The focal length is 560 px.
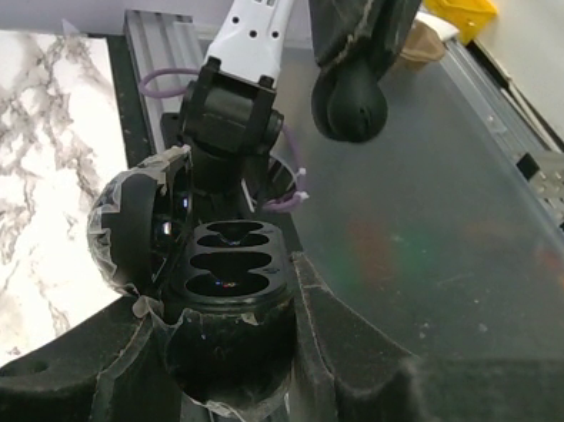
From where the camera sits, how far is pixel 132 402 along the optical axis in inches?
3.04

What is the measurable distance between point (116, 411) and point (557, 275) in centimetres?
70.5

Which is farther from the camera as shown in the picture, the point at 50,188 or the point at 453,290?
the point at 453,290

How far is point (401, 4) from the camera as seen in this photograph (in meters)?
0.108

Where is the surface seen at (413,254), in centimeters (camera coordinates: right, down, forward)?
(14.4, 4.8, 62.3)

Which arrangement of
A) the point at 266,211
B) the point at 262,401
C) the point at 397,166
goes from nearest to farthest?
the point at 262,401 < the point at 266,211 < the point at 397,166

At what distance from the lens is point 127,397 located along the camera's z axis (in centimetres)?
7.4

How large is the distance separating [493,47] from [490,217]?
244.1 centimetres

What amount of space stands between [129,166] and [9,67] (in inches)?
7.48

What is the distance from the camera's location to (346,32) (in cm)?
10.9

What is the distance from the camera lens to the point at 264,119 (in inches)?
18.77

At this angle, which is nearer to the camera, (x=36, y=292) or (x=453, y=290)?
(x=36, y=292)

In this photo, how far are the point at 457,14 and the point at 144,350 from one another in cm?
305.2

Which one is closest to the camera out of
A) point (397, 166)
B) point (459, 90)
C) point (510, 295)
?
point (510, 295)

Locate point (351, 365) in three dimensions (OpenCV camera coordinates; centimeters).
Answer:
(1.0, 2.1, 7.8)

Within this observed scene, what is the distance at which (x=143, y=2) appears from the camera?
72.6 cm

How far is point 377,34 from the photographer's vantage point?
0.111m

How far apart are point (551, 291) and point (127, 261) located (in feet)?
2.178

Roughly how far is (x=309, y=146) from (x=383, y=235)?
145mm

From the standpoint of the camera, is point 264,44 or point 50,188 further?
point 50,188

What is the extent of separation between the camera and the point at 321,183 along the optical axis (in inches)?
25.52

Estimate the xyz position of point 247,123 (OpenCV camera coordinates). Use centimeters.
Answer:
(-2.9, -7.4, 47.2)

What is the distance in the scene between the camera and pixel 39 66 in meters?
0.622
